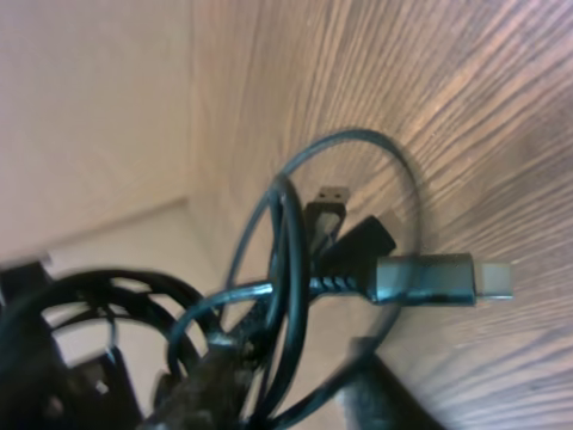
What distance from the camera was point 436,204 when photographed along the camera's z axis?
28.5 centimetres

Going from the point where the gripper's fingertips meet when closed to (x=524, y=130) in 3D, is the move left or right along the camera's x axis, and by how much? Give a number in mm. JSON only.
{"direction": "right", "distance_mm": 128}

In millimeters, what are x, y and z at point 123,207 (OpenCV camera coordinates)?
(-394, -19, 955)

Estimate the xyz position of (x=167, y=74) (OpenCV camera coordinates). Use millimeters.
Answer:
(-196, -232, 647)

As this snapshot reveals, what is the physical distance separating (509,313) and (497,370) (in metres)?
0.06

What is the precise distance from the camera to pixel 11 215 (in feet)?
2.55

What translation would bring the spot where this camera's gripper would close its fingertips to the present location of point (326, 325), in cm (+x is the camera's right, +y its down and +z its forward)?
(5.4, 12.3, 45.6)

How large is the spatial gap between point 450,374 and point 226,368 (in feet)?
1.10

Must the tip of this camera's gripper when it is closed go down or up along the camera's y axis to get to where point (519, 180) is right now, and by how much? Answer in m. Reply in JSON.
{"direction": "up", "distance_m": 0.054}

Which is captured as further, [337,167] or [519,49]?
[337,167]

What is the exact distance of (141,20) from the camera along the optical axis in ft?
1.76

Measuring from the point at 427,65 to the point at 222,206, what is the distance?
0.59 meters

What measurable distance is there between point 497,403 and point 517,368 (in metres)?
0.05

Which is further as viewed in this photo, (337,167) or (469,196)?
(337,167)

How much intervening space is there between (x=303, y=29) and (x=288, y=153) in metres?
0.15

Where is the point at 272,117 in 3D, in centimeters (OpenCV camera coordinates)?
(-1.6, -11.5, 45.9)

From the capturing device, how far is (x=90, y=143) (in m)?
0.70

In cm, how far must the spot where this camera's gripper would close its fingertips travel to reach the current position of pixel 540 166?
18.7

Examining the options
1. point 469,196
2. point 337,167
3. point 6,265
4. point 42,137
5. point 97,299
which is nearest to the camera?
point 97,299

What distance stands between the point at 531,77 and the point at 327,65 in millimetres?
177

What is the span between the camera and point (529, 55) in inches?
7.50

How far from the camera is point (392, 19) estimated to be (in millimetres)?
258

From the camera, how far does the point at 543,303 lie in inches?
9.30

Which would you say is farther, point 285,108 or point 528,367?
point 285,108

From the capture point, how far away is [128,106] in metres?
0.67

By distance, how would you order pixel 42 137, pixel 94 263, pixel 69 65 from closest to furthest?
pixel 69 65 < pixel 42 137 < pixel 94 263

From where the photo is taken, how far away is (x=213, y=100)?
61.4 centimetres
